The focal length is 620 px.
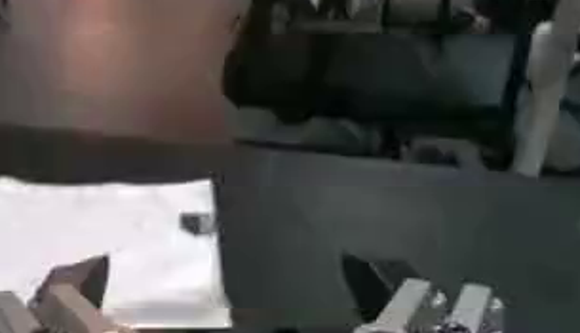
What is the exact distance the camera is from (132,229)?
45.5 centimetres

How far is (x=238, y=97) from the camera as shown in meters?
1.668

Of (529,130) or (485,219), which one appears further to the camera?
(529,130)

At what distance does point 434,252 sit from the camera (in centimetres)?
47.2

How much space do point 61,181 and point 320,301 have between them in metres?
0.238

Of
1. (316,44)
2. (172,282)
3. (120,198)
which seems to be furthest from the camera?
(316,44)

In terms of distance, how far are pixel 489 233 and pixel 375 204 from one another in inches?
3.38

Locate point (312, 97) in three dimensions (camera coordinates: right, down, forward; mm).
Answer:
(51, -172, 1564)

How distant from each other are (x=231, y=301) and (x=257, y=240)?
0.218ft

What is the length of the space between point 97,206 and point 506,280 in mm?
300

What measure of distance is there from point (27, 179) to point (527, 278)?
1.276 feet

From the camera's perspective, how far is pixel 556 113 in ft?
5.641

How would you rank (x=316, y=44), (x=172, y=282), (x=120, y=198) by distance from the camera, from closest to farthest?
(x=172, y=282)
(x=120, y=198)
(x=316, y=44)

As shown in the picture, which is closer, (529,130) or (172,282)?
(172,282)

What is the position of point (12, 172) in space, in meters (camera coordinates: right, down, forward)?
(-0.239, 0.006, 0.507)

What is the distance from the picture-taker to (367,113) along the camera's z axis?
1609 mm

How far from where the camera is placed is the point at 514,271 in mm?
462

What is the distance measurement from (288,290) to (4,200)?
23.3 cm

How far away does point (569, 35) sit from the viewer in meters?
1.574

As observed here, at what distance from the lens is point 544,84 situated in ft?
5.526

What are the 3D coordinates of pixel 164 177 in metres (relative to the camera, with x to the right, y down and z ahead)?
(-0.108, 0.010, 0.523)

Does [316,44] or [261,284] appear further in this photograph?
[316,44]

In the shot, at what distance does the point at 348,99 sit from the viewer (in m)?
1.584
